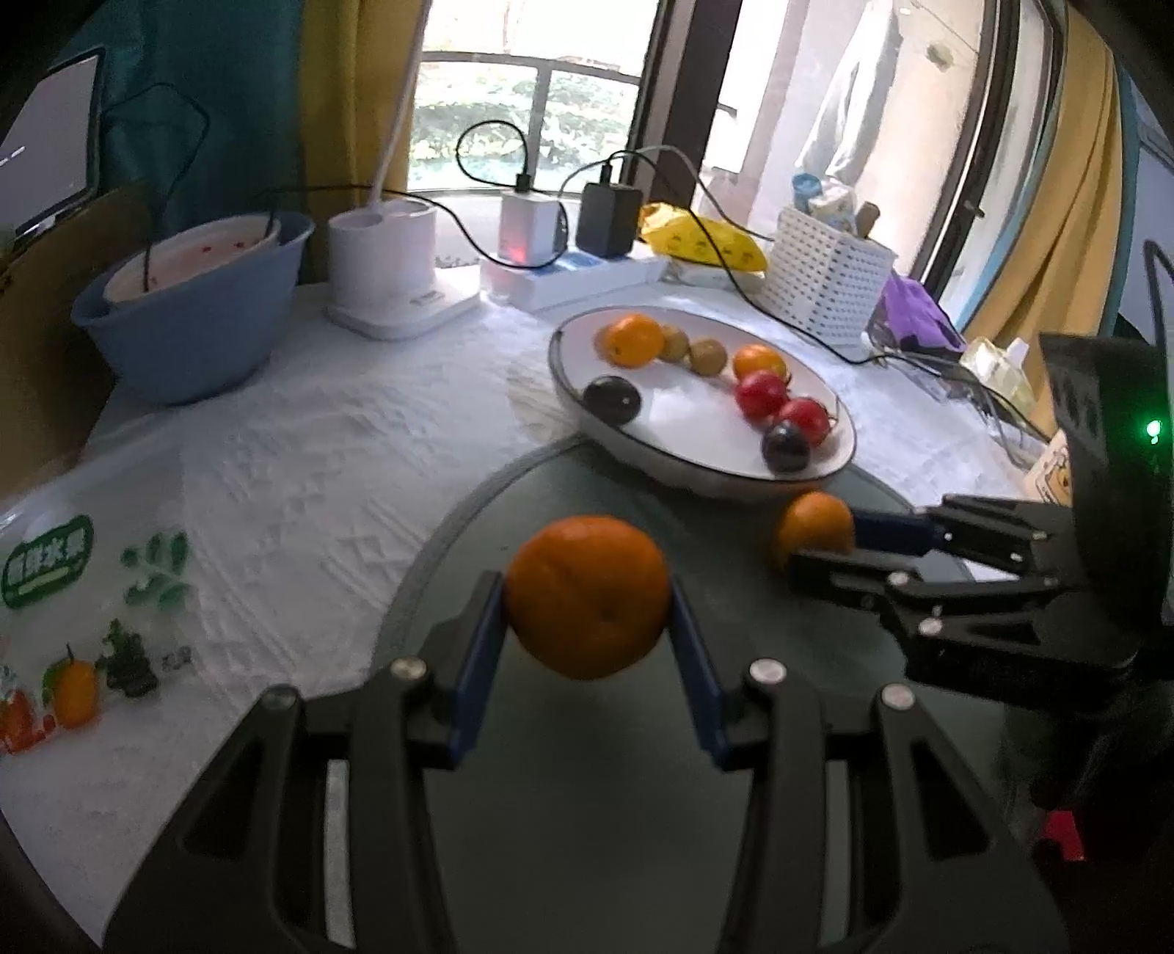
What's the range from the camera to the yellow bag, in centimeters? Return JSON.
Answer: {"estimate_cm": 38.8}
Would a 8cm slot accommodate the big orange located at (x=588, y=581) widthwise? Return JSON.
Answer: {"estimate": true}
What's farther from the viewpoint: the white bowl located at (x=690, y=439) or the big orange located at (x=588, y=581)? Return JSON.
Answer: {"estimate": "white bowl"}
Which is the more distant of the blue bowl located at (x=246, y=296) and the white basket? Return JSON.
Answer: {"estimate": "white basket"}
